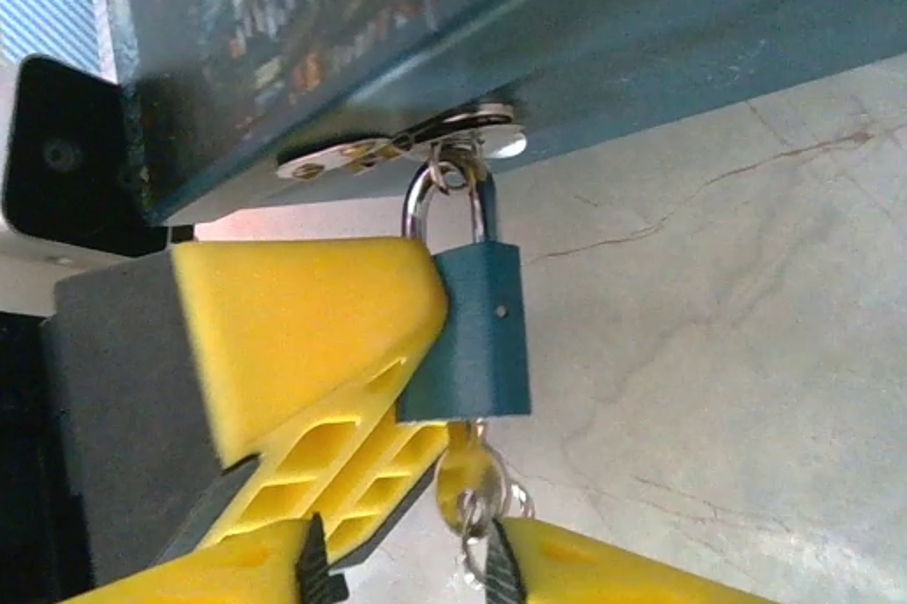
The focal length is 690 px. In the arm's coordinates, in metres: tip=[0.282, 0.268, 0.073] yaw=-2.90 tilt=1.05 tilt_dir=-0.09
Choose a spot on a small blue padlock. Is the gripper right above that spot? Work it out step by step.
Small blue padlock: at (473, 374)
Spot straight below the gripper: (705, 452)
Offset right in the picture ≈ 0.000 m
Offset up in the picture ≈ 0.024 m
Picture right, in the arm's axes = (cos(yaw), sin(yaw)) = (cos(-2.90), sin(-2.90)) = (-0.971, -0.239)
Picture up, in the arm's axes = (-sin(yaw), cos(yaw)) = (0.239, -0.971)
Move = offset right × picture right + offset up × picture up = 0.000 × (-0.971, -0.239) + 0.024 × (0.239, -0.971) = (0.006, -0.023) m
New position = tip + move = (0.282, 0.268) + (0.006, -0.023) = (0.288, 0.245) m
Distance to move = √(0.006² + (-0.023)²) = 0.024 m
Lined up (within 0.02 m)? 0.024 ≥ 0.02, so no
